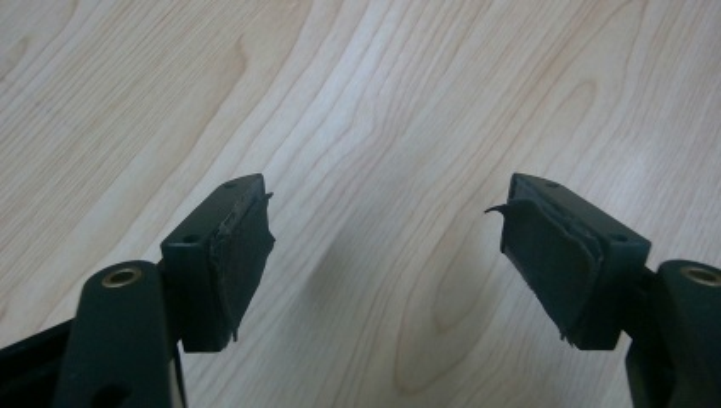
**Work out how far the spot at (395, 187) is from the camera's viewpoint. Tell me briefly.**
Somewhere near 13.1 centimetres.

**How far does the spot at (84, 148) lie from the point of view of this shot? Tell me briefly.**
Around 15.1 centimetres.

**What's the z-distance of the spot at (220, 359) from the camera? Tell me briefly.**
11.9 centimetres from the camera.

**I'd like the distance from the camera to the spot at (38, 271). Tell me briefly.**
About 13.6 centimetres.

**Could you check if the spot at (106, 204) is closer to the camera than 6 centimetres? Yes or no?**
No

**How far away from the viewer does the spot at (369, 274) sit? Answer in a sentence.**
It's 12.2 centimetres away.

**Is the spot at (73, 250) out past 20 centimetres from the camera? Yes or no?**
No

**What's the 3D distance the spot at (395, 187) to the spot at (38, 271)? Tell me briefly.**
About 13.5 centimetres apart.

